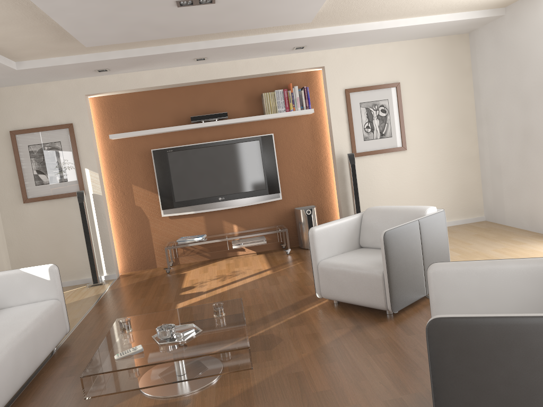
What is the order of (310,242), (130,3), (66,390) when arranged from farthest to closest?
1. (310,242)
2. (130,3)
3. (66,390)

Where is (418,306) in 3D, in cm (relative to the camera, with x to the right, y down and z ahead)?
(113, 79, 362)

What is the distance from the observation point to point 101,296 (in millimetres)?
5180

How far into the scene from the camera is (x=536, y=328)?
159 cm

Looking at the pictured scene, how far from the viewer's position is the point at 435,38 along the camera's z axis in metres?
6.14

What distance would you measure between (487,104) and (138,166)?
4558 mm

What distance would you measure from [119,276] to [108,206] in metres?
0.92

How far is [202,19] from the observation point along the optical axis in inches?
157

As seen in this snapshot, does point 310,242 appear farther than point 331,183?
No

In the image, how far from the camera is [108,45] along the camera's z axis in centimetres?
472

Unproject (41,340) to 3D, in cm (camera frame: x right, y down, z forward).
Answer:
(-163, 97, 333)

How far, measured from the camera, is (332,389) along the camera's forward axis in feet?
8.42

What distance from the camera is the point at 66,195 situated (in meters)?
5.79

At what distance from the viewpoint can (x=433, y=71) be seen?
618 cm

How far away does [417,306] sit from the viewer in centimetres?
362

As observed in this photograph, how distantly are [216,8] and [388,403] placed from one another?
10.1 feet

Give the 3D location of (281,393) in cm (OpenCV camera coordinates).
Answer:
(5, 105, 260)

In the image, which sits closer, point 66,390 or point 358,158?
point 66,390

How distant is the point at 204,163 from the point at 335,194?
5.98ft

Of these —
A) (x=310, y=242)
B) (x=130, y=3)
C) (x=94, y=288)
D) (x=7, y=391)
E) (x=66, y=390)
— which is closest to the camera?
(x=7, y=391)

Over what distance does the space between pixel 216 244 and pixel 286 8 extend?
3.32 m

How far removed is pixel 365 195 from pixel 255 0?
10.7 ft

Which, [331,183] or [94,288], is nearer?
[94,288]
